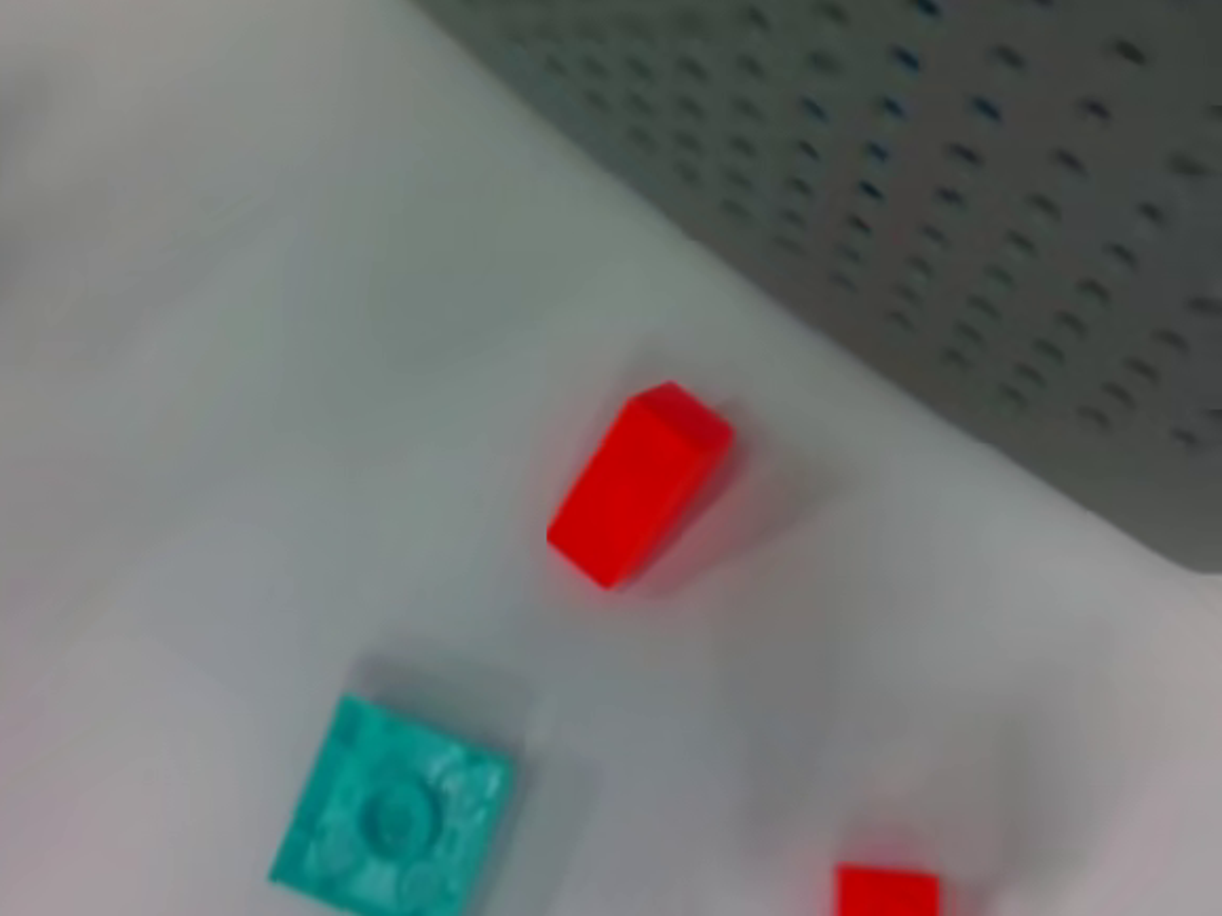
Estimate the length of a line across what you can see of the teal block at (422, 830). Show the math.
Physical size ≈ 3.4 cm
Edges: (306, 783), (492, 858)
Size in pixels = √((492 − 306)² + (858 − 783)²) = 201 px
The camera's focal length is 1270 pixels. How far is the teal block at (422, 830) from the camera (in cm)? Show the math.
Depth = focal length × physical size ÷ size in pixels = 1270 × 3.4 ÷ 201 = 21.5 cm
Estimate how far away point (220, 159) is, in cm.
26.3
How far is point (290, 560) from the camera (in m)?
0.238
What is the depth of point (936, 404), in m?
0.220
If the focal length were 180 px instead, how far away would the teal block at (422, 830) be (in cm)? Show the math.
Depth = focal length × physical size ÷ size in pixels = 180 × 3.4 ÷ 201 = 3.0 cm
